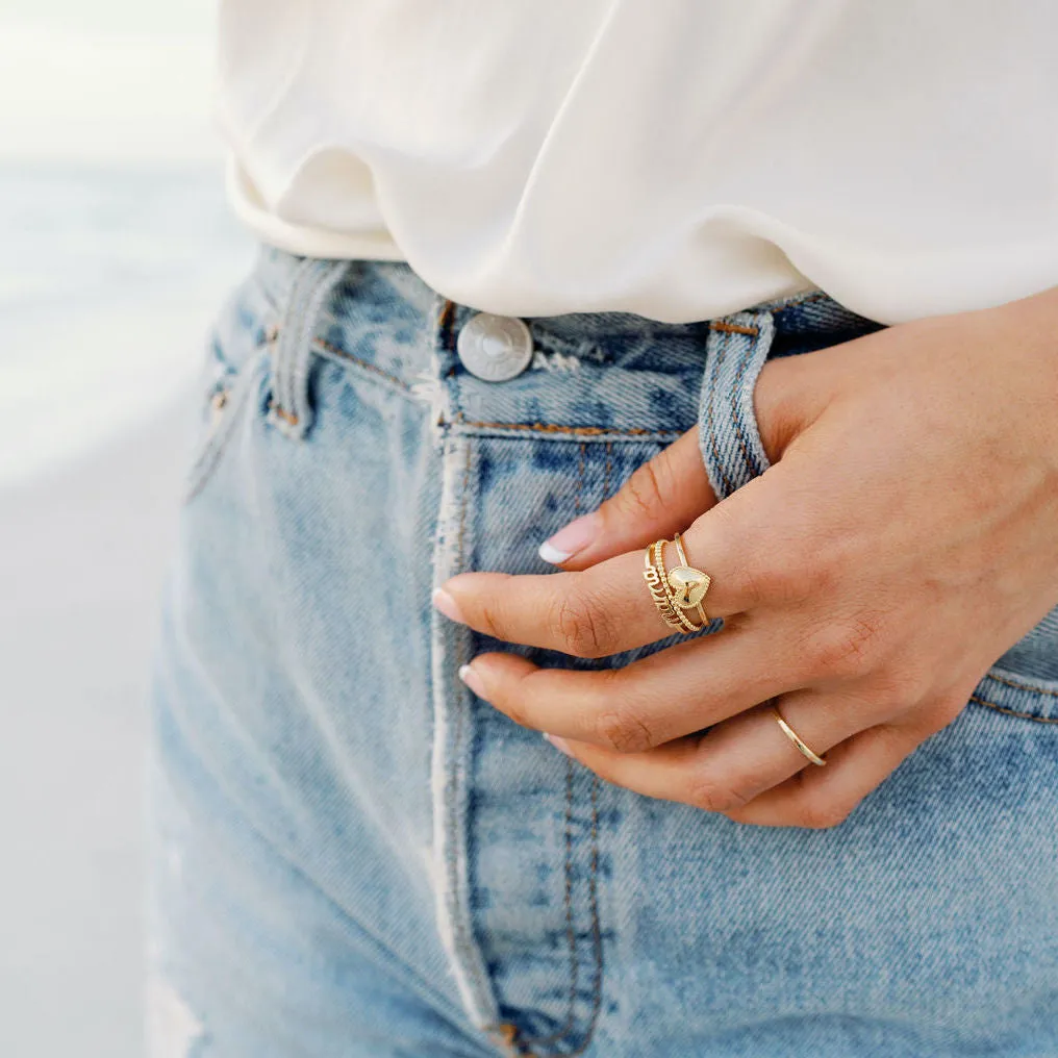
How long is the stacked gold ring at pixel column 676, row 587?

2.2 centimetres.

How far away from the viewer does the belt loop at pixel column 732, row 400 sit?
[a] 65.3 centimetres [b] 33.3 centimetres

b

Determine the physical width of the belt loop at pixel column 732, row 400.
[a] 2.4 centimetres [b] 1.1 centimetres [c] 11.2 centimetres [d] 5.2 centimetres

b

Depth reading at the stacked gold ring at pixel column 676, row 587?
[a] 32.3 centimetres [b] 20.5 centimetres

a

